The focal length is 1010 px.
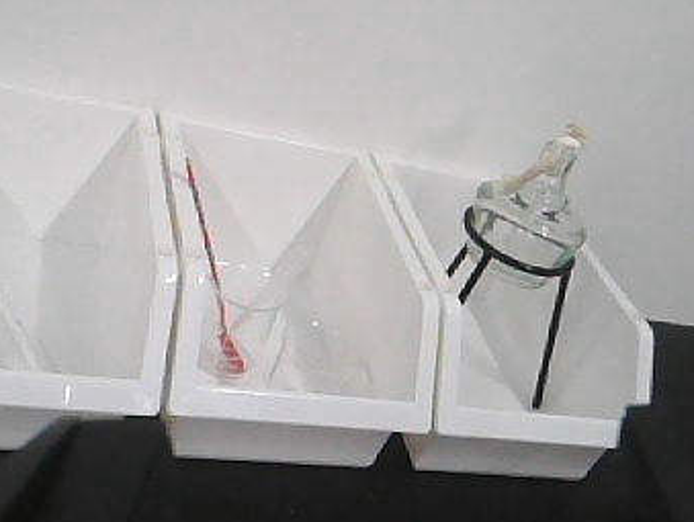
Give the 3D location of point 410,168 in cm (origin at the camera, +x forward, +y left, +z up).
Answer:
(75.4, -4.8, 6.9)

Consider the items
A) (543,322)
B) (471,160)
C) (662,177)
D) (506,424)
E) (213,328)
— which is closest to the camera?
(506,424)

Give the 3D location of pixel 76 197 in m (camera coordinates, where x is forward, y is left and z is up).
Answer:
(0.694, 0.182, 0.043)

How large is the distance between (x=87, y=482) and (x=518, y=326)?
0.67 meters

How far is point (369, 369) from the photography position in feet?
2.12

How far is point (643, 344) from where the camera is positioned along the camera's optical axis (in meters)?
0.66

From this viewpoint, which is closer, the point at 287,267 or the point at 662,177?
the point at 287,267

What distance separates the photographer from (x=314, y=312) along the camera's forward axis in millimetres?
730

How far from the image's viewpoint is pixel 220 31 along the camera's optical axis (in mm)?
668

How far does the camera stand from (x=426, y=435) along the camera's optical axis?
630 mm

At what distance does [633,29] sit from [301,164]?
0.875ft

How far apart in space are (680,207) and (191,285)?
0.48 meters

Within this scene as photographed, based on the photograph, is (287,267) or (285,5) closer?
(285,5)

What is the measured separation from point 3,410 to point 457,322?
254 millimetres

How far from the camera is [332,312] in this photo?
71.2 centimetres

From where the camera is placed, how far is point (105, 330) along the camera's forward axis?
60.0cm

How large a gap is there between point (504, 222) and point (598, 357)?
0.12 m

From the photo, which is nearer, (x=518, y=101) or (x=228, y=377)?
(x=228, y=377)

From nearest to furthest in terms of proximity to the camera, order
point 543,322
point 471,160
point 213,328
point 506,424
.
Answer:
point 506,424, point 213,328, point 543,322, point 471,160

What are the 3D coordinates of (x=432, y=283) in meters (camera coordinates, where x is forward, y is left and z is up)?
(0.616, -0.053, -0.014)

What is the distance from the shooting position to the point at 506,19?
71.1 cm

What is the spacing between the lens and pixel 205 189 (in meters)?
0.72

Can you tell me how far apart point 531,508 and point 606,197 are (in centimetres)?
29.2
